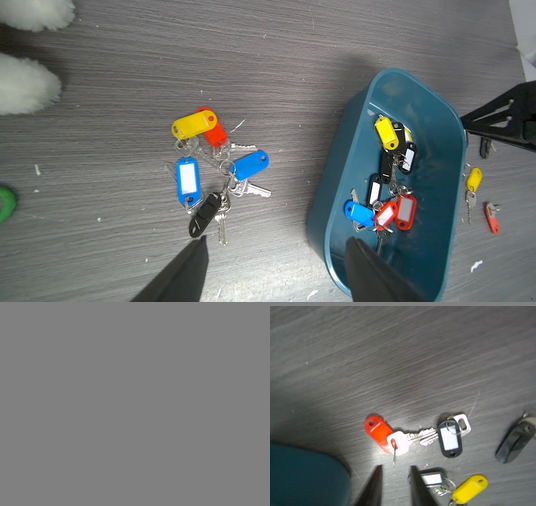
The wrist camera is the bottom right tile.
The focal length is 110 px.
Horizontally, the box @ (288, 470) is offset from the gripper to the left.
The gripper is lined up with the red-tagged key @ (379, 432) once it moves 0.9 inches left and 0.4 inches up.
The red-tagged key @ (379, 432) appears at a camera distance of 4.8 inches.
